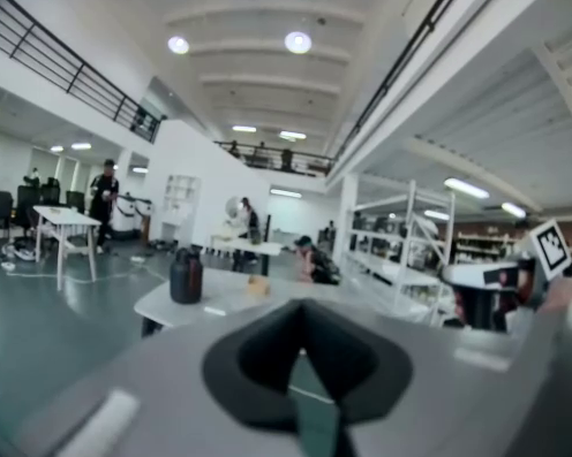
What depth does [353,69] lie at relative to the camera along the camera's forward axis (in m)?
3.543

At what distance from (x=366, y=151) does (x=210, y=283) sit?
267.7 centimetres

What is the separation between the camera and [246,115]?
7.427 metres

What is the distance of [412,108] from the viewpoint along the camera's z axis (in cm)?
119.7

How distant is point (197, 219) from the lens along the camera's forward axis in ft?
14.454

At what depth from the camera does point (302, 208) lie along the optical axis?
5.955m

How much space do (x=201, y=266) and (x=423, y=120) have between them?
2.228 metres

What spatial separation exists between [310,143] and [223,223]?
753.7 cm

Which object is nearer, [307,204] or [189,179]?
[189,179]

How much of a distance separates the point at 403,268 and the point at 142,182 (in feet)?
27.802

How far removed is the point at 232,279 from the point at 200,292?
35.2 centimetres

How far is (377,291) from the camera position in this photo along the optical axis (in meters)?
2.205

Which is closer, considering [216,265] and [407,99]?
[407,99]

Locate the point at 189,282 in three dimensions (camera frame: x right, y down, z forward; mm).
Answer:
(-367, 209, 611)

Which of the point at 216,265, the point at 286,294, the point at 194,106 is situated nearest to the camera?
the point at 286,294

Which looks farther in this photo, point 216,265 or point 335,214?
point 335,214

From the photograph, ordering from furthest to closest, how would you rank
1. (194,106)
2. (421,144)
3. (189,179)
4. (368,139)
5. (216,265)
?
(194,106) → (189,179) → (216,265) → (368,139) → (421,144)

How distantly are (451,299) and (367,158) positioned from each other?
233.6 centimetres

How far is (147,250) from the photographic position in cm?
319.9

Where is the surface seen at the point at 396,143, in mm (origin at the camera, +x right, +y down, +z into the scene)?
(1428, -1104, 1834)

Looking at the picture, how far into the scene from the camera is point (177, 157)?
428.0 centimetres

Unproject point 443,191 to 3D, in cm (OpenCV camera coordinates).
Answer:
(448.1, -99.2, 374.7)

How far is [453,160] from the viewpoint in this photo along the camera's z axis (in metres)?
1.855
